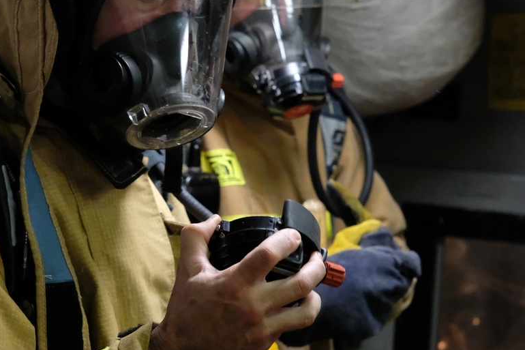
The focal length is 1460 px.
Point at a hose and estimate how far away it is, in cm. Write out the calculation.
Location: (313, 160)
Edge pixels: (339, 91), (339, 217)
Size in the image = 217 - 91 = 126 px
Real size ≈ 20.0 cm
Distance = focal length · real size / size in the image = 1460 · 20.0 / 126 = 231.7 cm
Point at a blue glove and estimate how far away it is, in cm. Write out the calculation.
Location: (363, 291)
Edge pixels: (304, 345), (401, 248)
Size in the image = √((401 - 304)² + (345 - 248)²) = 137 px
Real size ≈ 20.1 cm
Distance = focal length · real size / size in the image = 1460 · 20.1 / 137 = 214.2 cm
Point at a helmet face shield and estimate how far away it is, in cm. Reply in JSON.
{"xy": [157, 46], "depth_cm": 163.5}
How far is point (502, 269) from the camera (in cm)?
260.0
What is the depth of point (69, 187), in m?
1.674
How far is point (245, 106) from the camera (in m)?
2.315
